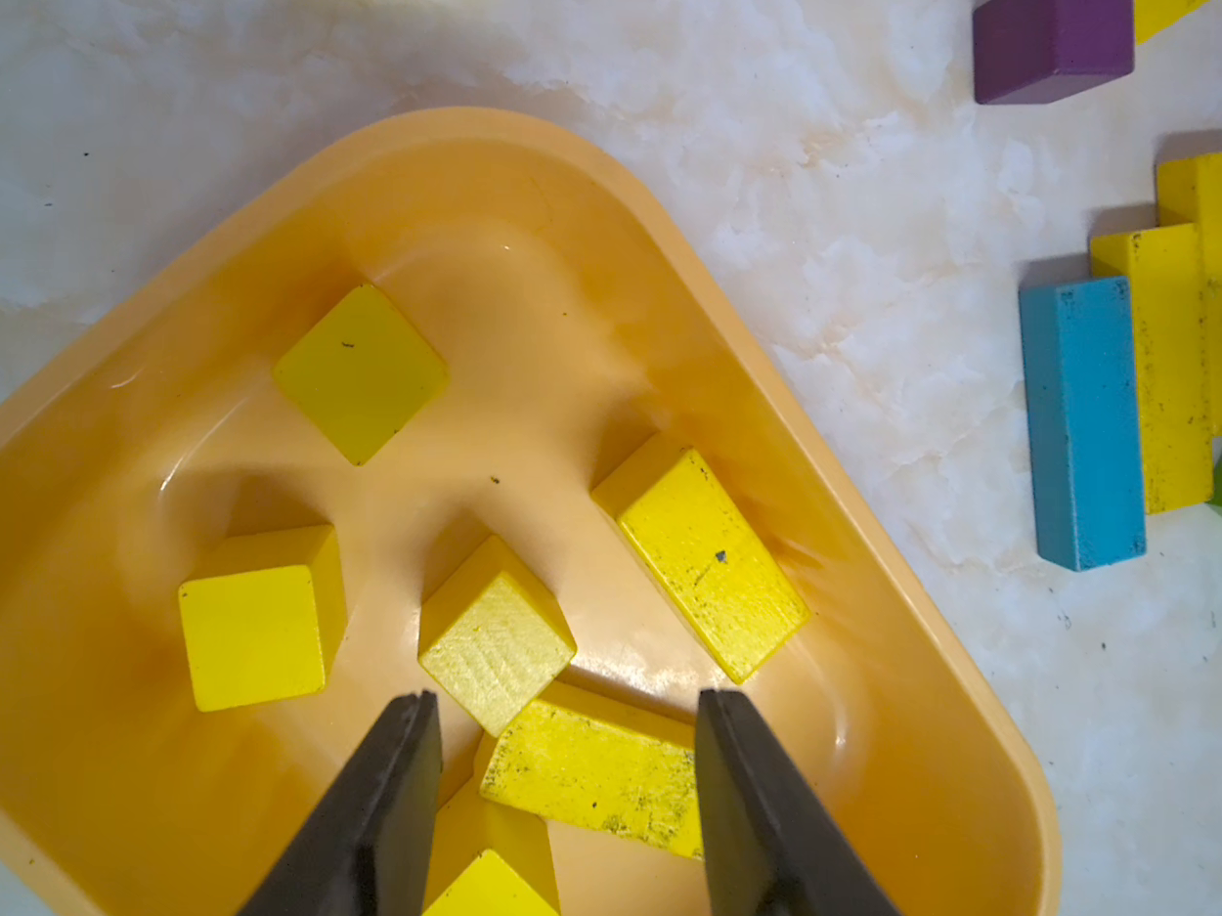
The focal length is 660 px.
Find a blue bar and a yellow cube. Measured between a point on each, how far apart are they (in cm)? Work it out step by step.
Blue bar: pixel (1077, 318), depth ≈ 21.4 cm
Yellow cube: pixel (263, 598), depth ≈ 15.2 cm
Offset across the image ≈ 24.6 cm
Depth offset = 21.4 - 15.2 = 6.2 cm
Total distance = sqrt(offset across the image^2 + depth offset^2) = sqrt(24.6^2 + 6.2^2) = 25.4 cm
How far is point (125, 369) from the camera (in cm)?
12.3
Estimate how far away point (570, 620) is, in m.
0.198
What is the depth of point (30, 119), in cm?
16.6
